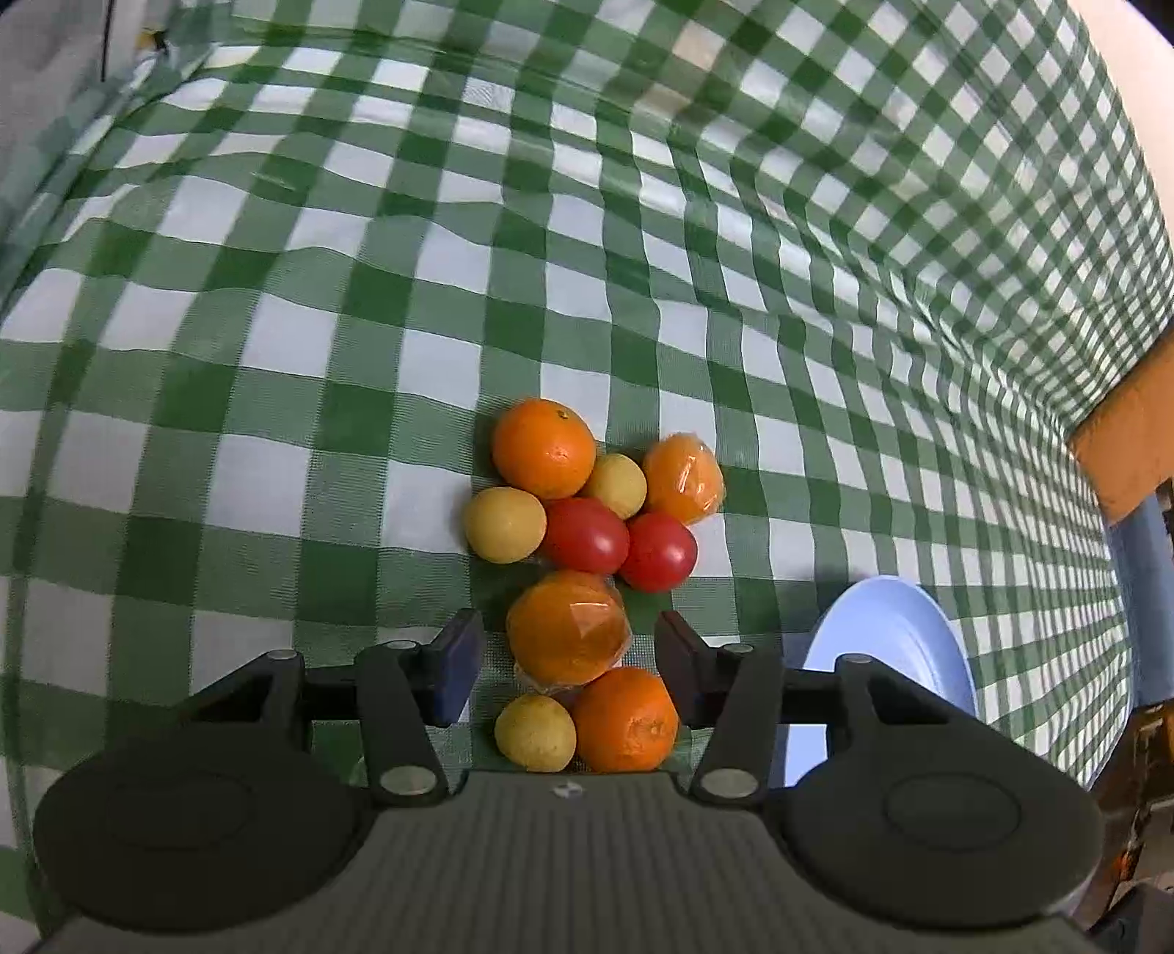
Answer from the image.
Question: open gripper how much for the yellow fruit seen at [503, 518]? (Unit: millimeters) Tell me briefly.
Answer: Approximately 29 mm.

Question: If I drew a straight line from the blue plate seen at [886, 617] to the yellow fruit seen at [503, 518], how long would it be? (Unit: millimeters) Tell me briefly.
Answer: Around 234 mm, point to point.

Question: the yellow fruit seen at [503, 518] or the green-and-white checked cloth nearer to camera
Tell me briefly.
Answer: The yellow fruit is the nearer one.

